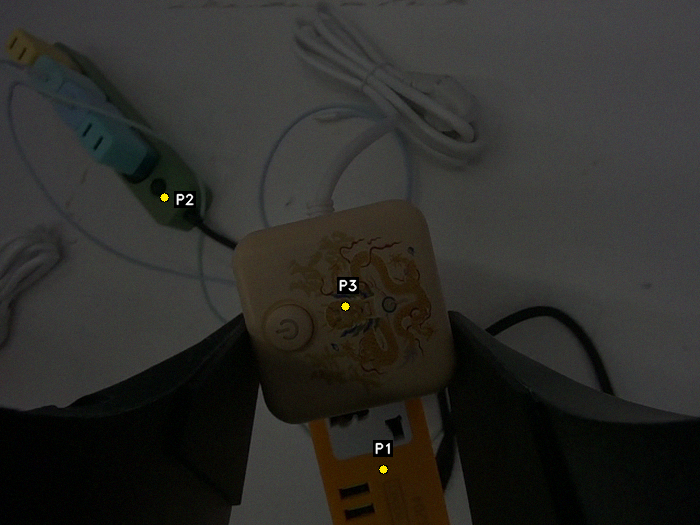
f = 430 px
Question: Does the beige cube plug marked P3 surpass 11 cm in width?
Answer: nope

